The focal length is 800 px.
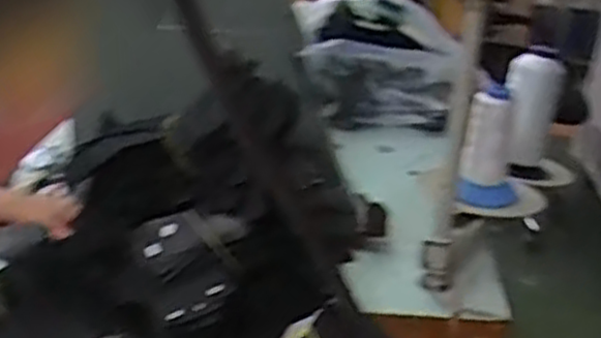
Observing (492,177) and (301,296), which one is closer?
(301,296)

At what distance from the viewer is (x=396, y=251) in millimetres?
782

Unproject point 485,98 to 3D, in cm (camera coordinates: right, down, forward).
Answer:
(17.7, -6.7, 75.6)

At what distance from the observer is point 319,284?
0.620 metres

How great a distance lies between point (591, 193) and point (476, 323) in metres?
2.225

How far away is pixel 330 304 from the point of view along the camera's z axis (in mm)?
621

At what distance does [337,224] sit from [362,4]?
2.328 feet

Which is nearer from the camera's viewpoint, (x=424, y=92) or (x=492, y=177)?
(x=492, y=177)

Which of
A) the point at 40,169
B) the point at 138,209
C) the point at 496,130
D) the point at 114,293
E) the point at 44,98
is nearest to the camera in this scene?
the point at 114,293

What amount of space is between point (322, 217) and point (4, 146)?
59.4 cm

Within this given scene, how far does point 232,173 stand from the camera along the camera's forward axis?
61.2cm

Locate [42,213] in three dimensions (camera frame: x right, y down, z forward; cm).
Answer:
(-24.2, 4.2, 76.4)

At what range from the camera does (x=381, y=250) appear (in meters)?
0.787

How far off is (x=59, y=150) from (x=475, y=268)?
1.571 feet

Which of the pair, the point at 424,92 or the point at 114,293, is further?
the point at 424,92

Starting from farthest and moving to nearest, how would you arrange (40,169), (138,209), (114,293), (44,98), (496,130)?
(44,98)
(40,169)
(496,130)
(138,209)
(114,293)

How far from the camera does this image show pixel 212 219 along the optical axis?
606 mm

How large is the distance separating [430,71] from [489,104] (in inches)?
14.47

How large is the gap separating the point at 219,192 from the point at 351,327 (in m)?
0.147

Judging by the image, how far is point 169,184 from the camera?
0.647 meters

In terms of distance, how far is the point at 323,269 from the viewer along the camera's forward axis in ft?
2.036

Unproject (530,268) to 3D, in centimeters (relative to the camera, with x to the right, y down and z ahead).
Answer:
(70.3, 30.4, 241.6)

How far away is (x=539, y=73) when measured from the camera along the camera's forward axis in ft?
2.899
